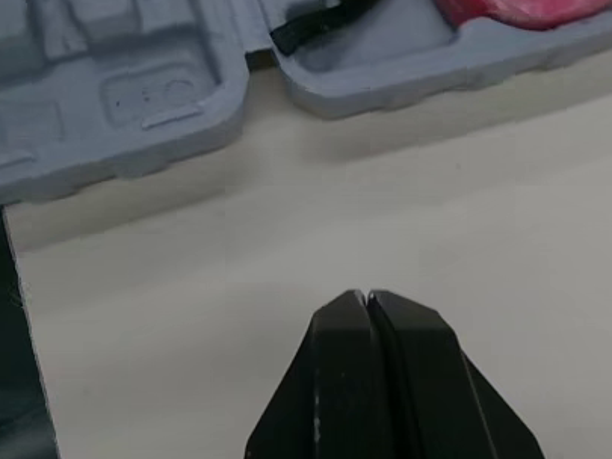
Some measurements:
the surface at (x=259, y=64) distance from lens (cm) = 18
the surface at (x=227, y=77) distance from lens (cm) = 16
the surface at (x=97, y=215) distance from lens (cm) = 17
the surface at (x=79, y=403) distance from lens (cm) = 15
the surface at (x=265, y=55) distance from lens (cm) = 18
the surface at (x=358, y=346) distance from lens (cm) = 7
